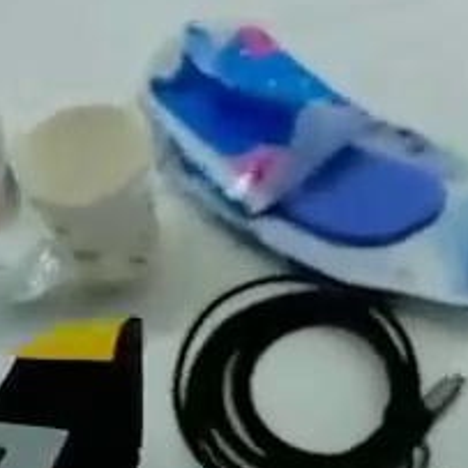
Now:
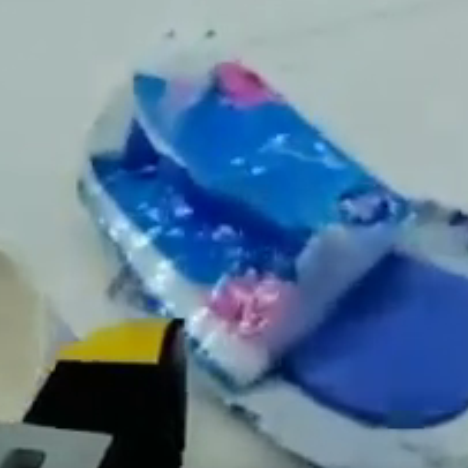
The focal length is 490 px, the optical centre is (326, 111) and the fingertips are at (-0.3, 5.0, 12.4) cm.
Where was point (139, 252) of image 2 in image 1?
[183, 137]
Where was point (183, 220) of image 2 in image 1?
[213, 118]
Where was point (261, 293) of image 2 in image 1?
[267, 157]
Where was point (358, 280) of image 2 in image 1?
[329, 157]
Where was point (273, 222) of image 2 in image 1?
[278, 110]
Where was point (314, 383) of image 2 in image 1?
[300, 216]
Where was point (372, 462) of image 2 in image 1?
[338, 264]
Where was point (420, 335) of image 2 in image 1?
[374, 192]
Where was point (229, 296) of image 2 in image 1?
[243, 161]
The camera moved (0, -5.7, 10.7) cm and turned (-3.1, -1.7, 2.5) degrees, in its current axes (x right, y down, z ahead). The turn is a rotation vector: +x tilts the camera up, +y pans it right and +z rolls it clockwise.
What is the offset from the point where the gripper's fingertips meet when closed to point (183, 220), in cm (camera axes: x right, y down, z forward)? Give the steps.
Match in image 1: (213, 118)
Lens distortion: small
With the camera's turn undone = (213, 118) rotated by (3.1, 1.7, -2.5) degrees = (228, 96)
Shift in y = 96 - 220 = -124 px
Pixels from centre = 96 - 111 = -15 px
Depth = (focal length * move down - pixels from centre * move ahead) / shift = (490 * (-5.7) - (-15) * 10.7) / (-124) = (-2793 - (-160.5)) / (-124) = -2632.5 / (-124) = 21.2 cm
Right of the camera ~ -6.5 cm
Down from the camera ~ 4.9 cm
From the fingertips = (right, down, depth) - fingertips = (-6.5, 4.9, 21.2) - (-0.3, 5.0, 12.4) = (-6.2, -0.1, 8.8) cm
Would closing now pinch that exact spot? no
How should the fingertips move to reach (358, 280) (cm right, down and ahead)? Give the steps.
Match in image 1: (329, 157)
Lens distortion: small
With the camera's turn undone = (329, 157) rotated by (3.1, 1.7, -2.5) degrees = (345, 130)
Shift in y = 130 - 280 = -150 px
Pixels from centre = 130 - 111 = 19 px
Depth = (focal length * move down - pixels from centre * move ahead) / shift = (490 * (-5.7) - 19 * 10.7) / (-150) = (-2793 - 203.3) / (-150) = -2996.3 / (-150) = 20.0 cm
Right of the camera ~ 1.4 cm
Down from the camera ~ 7.1 cm
From the fingertips = (right, down, depth) - fingertips = (1.4, 7.1, 20.0) - (-0.3, 5.0, 12.4) = (1.7, 2.1, 7.6) cm
Would closing now pinch that exact spot? no
